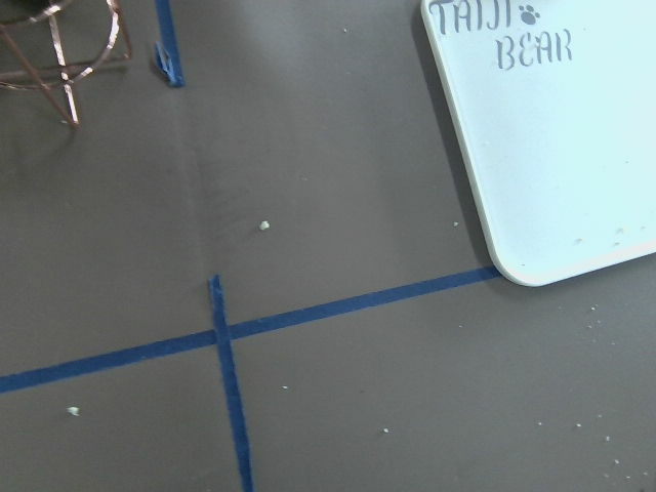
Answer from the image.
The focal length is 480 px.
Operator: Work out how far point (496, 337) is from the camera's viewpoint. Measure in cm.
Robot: Approx. 35.9 cm.
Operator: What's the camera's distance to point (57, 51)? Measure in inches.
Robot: Approx. 12.5 in.
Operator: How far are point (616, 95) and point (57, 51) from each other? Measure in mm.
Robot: Approx. 451 mm.
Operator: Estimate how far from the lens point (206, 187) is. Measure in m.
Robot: Approx. 0.325 m.
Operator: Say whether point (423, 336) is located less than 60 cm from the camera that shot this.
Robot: Yes.
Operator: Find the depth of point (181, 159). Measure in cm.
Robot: Approx. 32.4 cm.
